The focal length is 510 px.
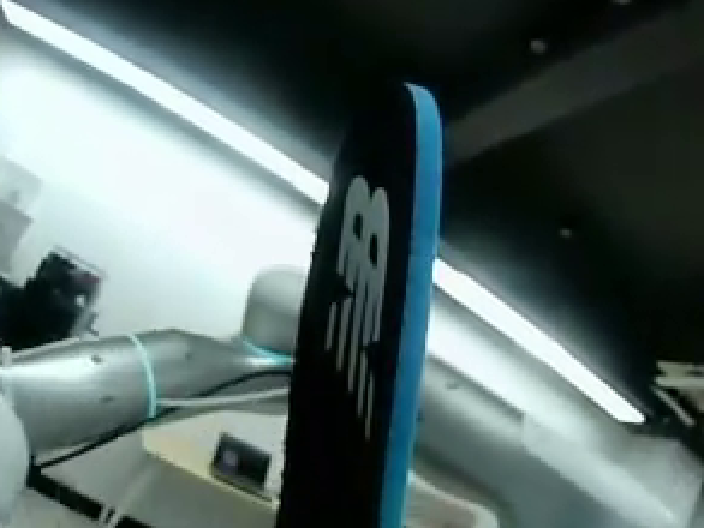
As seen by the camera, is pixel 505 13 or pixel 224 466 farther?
pixel 224 466

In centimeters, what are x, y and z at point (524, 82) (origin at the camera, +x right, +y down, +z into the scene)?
(79.3, -89.2, 221.6)

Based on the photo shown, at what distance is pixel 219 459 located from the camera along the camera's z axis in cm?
264.2

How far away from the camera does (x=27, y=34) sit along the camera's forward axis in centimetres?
287.8

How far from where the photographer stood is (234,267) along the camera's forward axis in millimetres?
3095

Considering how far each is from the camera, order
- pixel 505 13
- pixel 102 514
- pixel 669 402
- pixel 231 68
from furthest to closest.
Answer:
pixel 669 402, pixel 231 68, pixel 102 514, pixel 505 13

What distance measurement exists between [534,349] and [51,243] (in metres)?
3.455

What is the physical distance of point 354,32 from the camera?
9.451 ft

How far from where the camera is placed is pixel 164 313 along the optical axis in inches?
113.31

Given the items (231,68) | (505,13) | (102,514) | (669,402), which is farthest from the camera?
(669,402)

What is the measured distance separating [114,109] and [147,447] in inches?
84.87

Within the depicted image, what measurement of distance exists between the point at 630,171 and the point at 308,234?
2051mm

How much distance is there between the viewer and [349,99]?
3.275 metres

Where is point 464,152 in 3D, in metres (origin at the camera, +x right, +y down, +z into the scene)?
(0.654, -0.679, 2.923)

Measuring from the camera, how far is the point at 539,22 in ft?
7.141

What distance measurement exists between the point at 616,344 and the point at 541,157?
5.767ft

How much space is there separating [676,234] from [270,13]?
2.955 metres

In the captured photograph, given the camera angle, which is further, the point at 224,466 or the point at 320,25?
the point at 320,25

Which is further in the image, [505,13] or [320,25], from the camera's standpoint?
[320,25]

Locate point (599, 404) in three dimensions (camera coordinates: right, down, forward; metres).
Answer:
(2.192, 1.188, 3.980)

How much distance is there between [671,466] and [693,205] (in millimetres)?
2786

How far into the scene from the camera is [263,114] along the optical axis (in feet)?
10.122

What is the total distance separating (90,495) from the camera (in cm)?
256.8
